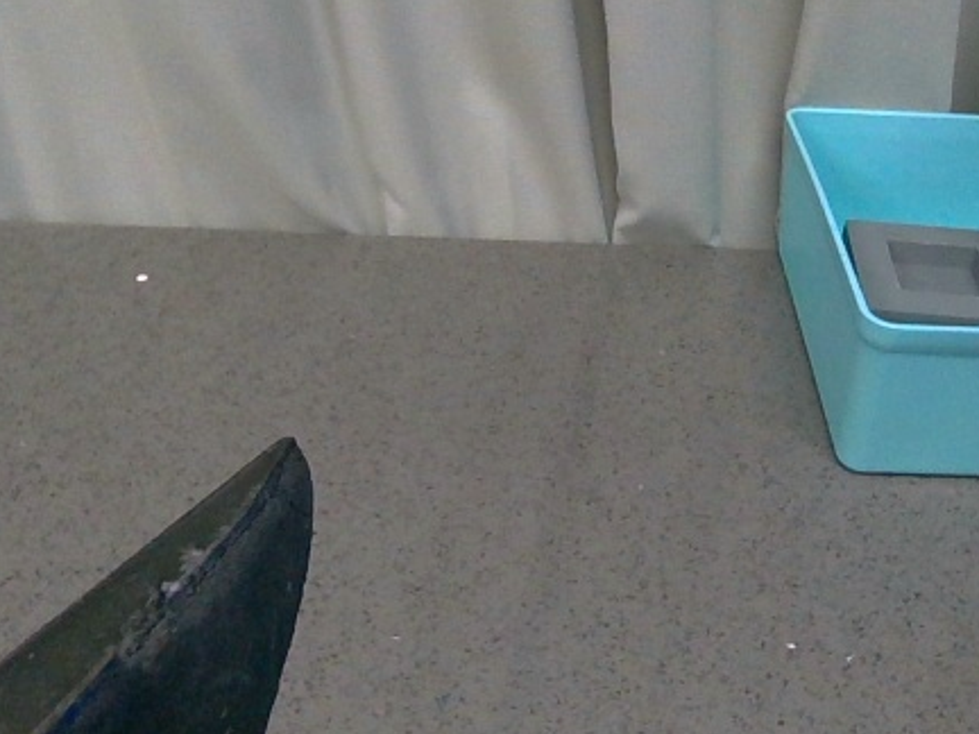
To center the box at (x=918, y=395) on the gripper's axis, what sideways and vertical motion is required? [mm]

right 147 / down 191

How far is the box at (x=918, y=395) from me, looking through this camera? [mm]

432

